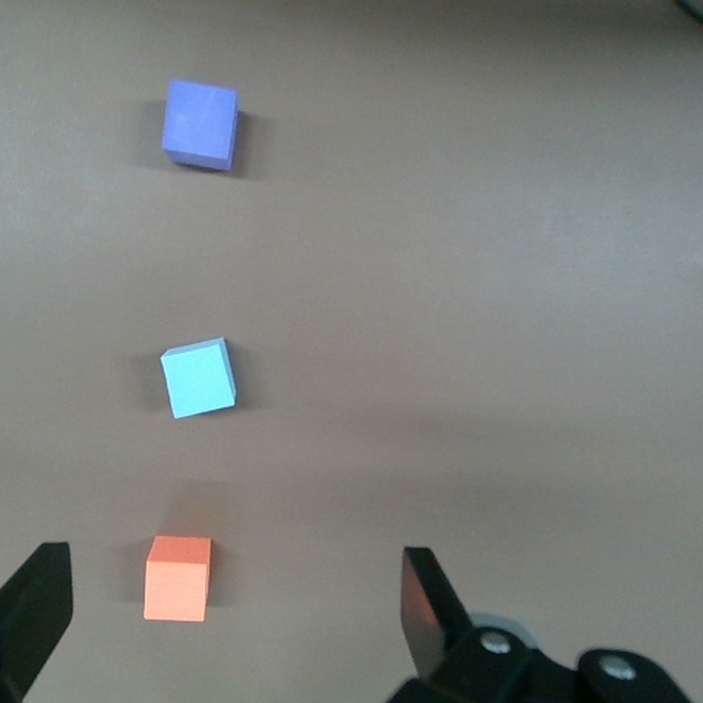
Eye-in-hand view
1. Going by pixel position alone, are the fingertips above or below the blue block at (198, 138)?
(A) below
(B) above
(A) below
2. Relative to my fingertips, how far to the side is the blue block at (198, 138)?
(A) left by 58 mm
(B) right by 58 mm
(A) left by 58 mm
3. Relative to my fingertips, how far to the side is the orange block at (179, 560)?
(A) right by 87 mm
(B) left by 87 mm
(B) left by 87 mm
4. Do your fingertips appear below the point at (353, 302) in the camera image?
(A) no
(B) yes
(B) yes
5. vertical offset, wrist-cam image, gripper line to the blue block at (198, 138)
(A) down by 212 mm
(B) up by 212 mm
(B) up by 212 mm
